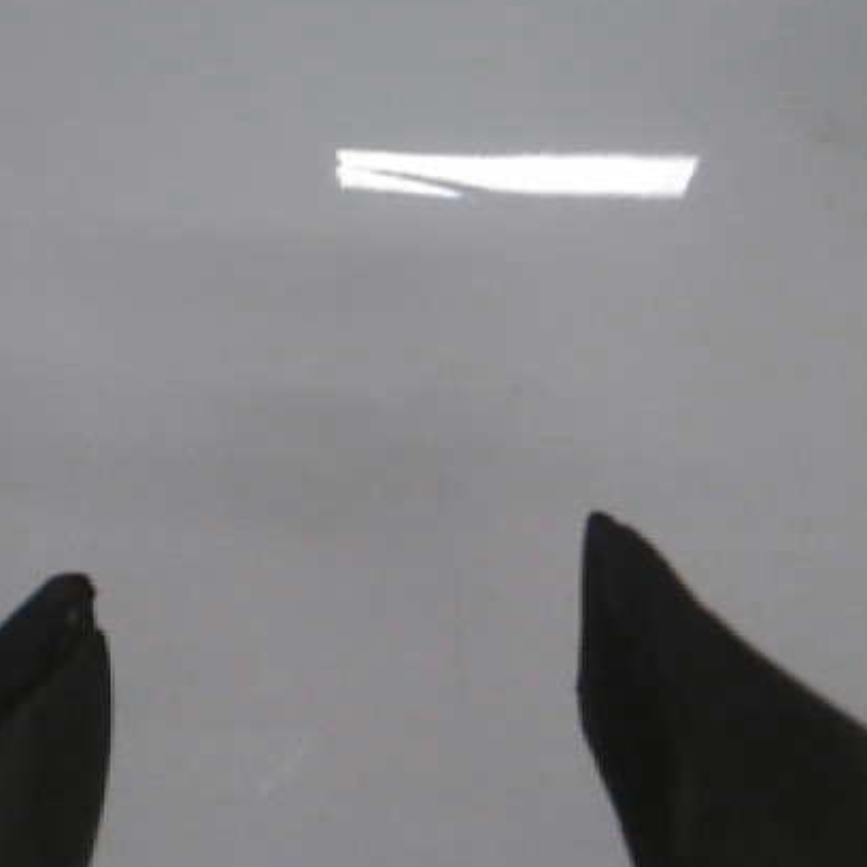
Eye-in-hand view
Q: After going 0.3 meters forward, am I still short of the board at x=336, y=360? Write 1 for yes and 0 for no.
A: 0
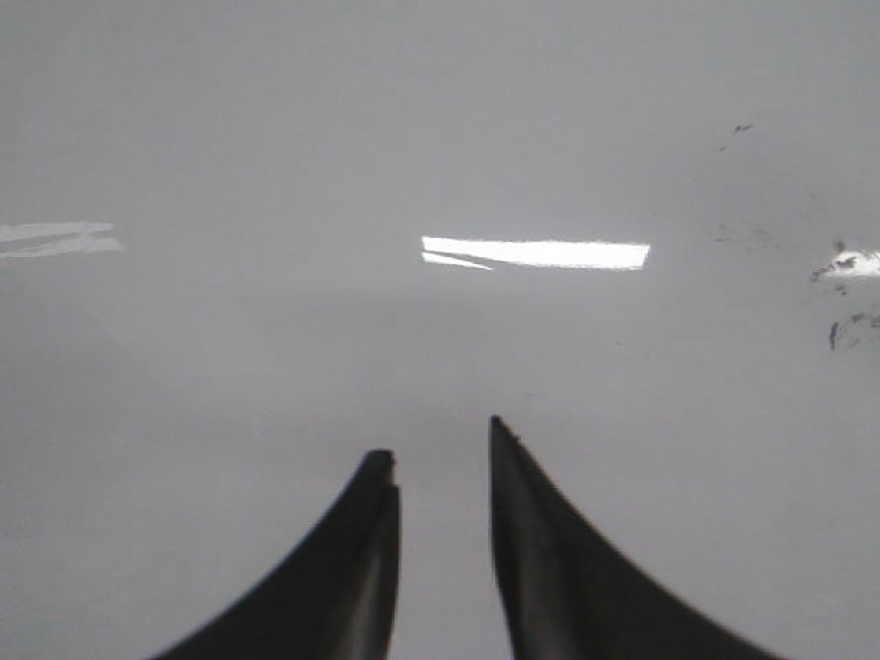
Q: After going 0.18 meters forward, am I still short of the whiteboard at x=275, y=136? Write 1 for yes and 0 for no.
A: 1
